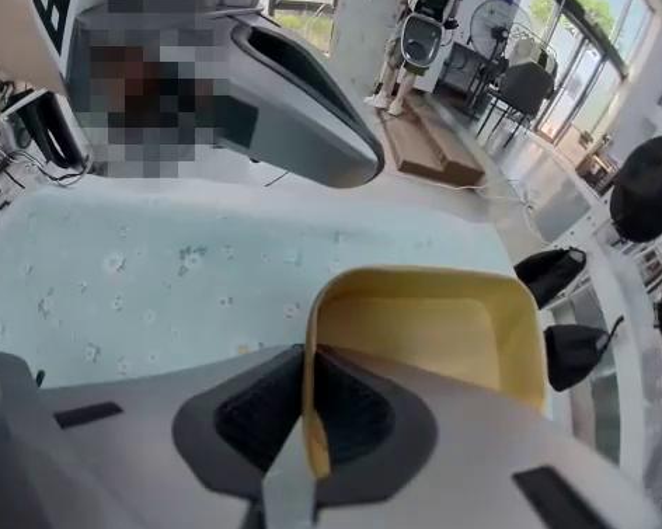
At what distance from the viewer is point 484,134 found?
1607 mm

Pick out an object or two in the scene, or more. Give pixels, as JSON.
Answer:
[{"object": "yellow container", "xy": [439, 326]}]

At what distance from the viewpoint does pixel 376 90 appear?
2.144 m

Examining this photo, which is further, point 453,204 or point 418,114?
point 418,114

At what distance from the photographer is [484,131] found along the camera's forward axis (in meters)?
1.603

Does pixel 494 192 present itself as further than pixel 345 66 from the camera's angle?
No

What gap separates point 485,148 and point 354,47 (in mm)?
1852

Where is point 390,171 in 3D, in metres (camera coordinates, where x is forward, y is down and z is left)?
(1.423, -0.659, -0.441)

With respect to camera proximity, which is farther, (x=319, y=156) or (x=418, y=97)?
(x=418, y=97)

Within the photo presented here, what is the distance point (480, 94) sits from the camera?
1994mm

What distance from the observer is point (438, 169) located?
54.10 inches

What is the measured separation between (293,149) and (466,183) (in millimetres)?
1783

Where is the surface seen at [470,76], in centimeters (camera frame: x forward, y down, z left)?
(193.1, -242.1, -195.0)

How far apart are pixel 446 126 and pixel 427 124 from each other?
0.238m

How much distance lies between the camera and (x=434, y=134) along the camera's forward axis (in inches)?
59.19

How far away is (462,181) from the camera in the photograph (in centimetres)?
140.6

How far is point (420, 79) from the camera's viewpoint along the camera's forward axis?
1.960 meters

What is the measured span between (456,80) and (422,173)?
2.096 m
